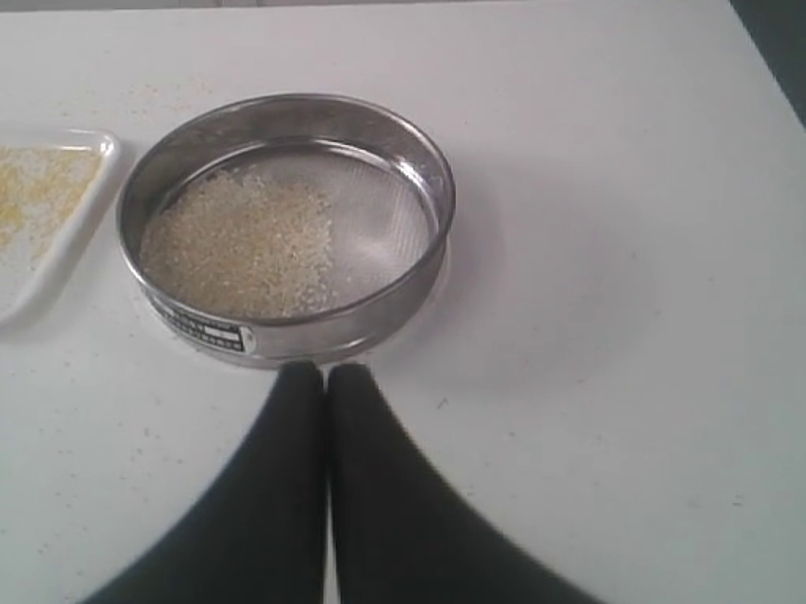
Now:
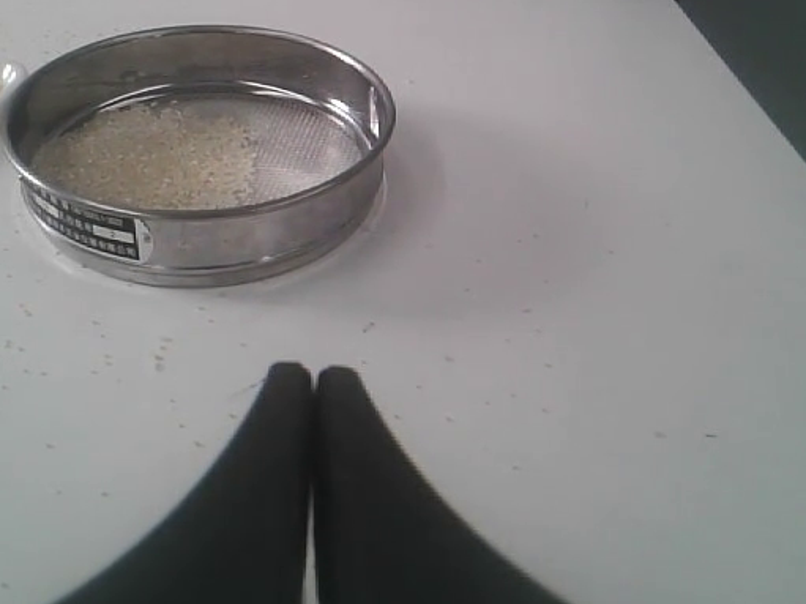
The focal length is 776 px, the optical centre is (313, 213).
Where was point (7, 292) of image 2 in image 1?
[138, 380]
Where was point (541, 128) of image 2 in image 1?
[593, 171]
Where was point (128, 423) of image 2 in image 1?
hidden
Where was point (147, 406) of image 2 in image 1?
hidden
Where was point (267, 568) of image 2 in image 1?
on the gripper
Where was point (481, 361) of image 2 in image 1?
[542, 436]
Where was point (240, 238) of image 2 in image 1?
[328, 333]
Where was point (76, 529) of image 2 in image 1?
out of view
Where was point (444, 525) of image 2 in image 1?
on the gripper
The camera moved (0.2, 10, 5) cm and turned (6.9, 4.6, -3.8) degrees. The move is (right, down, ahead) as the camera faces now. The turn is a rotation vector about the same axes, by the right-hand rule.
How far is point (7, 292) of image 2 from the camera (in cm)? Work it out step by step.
Same point in image 1: (138, 380)
Lens distortion: small
With the camera's turn undone = (138, 380) rotated by (-6.9, -4.6, 3.8) degrees = (49, 471)
Disparity in y = 471 - 292 = 179 px
Pixels from centre = 471 - 213 = 258 px
Depth = (focal length * move down - pixels from centre * move ahead) / disparity = (776 * 10 - 258 * 5) / 179 = (7760 - 1290) / 179 = 6470 / 179 = 36.1 cm
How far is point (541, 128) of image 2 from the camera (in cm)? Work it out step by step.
Same point in image 1: (593, 171)
Lens distortion: small
With the camera's turn undone = (593, 171) rotated by (-6.9, -4.6, 3.8) degrees = (524, 281)
Disparity in y = 281 - 128 = 153 px
Pixels from centre = 281 - 213 = 68 px
Depth = (focal length * move down - pixels from centre * move ahead) / disparity = (776 * 10 - 68 * 5) / 153 = (7760 - 340) / 153 = 7420 / 153 = 48.5 cm
